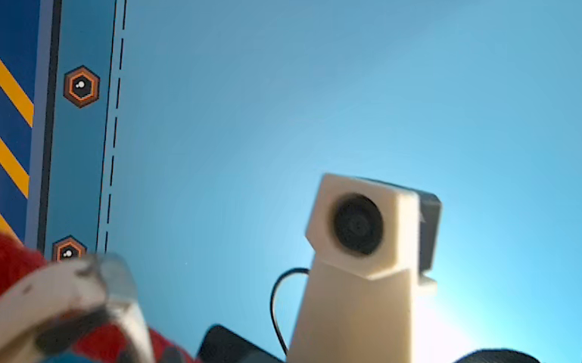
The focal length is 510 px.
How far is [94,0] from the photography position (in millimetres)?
536

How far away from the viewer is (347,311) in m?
0.218

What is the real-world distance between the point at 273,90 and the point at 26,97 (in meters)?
0.294

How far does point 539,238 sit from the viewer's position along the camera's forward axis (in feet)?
2.360

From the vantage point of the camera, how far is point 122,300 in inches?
3.00

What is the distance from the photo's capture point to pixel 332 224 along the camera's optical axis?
216mm

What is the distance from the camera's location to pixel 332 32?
0.606m

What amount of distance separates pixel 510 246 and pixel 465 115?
158 millimetres

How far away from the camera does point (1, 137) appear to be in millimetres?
547

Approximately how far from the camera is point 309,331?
0.226 metres

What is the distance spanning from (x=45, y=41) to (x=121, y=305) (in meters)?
0.552

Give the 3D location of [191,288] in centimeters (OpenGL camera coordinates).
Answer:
(-12.7, -12.1, -64.5)

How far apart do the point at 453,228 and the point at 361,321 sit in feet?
1.656

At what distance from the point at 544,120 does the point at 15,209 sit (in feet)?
2.073

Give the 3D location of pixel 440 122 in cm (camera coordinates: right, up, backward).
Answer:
(16.4, 7.1, -65.9)

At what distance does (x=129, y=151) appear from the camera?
1.926 feet

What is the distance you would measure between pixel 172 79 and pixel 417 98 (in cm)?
28.6

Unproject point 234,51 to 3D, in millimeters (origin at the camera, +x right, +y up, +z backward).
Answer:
(-66, 142, -587)
